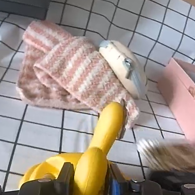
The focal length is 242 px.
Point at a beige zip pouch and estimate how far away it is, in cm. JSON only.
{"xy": [123, 67], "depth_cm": 31.2}
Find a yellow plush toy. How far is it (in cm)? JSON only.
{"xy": [99, 157], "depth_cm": 12.3}
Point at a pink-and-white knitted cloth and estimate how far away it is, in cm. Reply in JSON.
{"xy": [67, 73], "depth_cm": 32.1}
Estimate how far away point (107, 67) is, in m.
0.321
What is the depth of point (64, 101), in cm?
30.9
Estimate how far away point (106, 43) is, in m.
0.329
